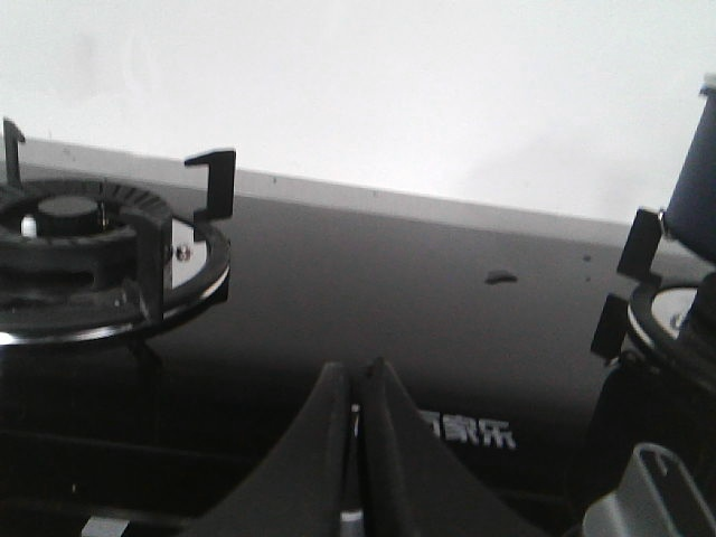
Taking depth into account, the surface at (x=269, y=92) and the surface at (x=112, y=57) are 0.15 metres apart.
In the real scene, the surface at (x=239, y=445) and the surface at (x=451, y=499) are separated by 0.17 metres, point to point.
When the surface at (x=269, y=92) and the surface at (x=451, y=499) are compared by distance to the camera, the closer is the surface at (x=451, y=499).
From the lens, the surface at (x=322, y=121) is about 0.55 metres away.
